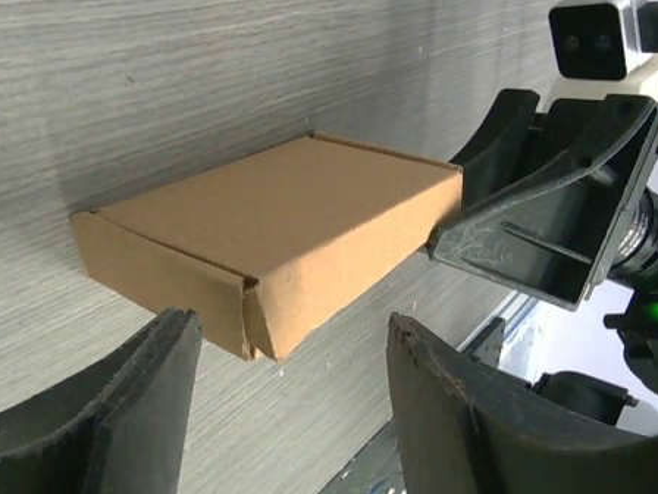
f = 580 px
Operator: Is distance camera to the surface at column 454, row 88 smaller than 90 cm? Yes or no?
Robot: Yes
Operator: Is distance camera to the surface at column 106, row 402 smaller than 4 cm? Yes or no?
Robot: No
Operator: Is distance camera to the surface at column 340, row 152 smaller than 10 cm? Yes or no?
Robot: No
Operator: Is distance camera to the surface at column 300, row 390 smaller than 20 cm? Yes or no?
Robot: No
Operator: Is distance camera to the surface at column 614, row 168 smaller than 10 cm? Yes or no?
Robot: No
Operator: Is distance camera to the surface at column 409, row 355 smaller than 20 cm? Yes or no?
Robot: Yes
